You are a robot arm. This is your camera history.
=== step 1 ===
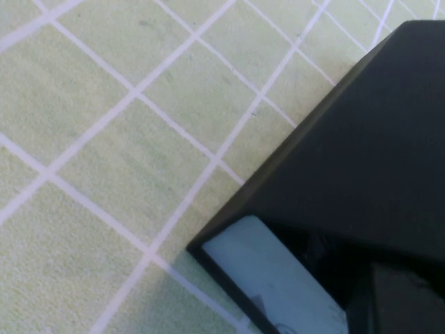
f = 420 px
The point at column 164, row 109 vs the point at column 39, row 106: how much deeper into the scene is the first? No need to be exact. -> 25 millimeters
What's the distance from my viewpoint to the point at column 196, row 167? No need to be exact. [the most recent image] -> 155 millimeters
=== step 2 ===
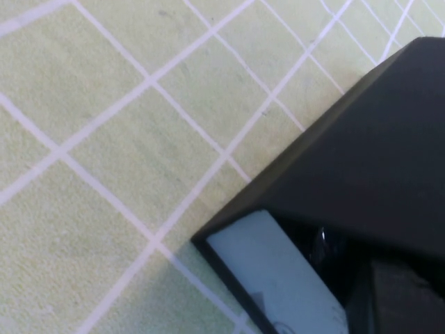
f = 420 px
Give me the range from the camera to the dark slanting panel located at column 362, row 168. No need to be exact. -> 123 millimeters
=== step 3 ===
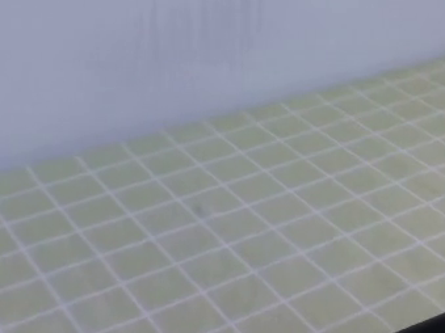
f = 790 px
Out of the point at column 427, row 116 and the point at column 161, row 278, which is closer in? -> The point at column 161, row 278
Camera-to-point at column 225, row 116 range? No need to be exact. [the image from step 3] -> 868 millimeters
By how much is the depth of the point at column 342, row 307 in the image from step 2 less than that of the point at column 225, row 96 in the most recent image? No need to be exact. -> 749 millimeters
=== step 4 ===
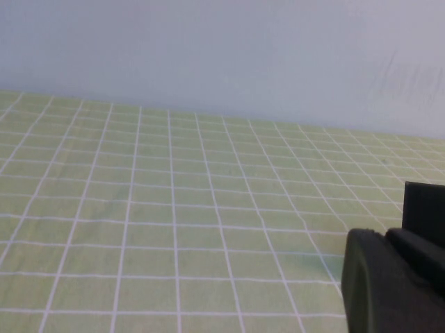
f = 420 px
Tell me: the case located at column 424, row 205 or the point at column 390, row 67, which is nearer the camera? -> The case located at column 424, row 205
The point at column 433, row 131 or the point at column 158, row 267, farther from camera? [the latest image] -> The point at column 433, row 131
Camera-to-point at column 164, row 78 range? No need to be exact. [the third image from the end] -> 159 millimeters
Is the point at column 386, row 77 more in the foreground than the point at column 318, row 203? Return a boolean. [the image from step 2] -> False
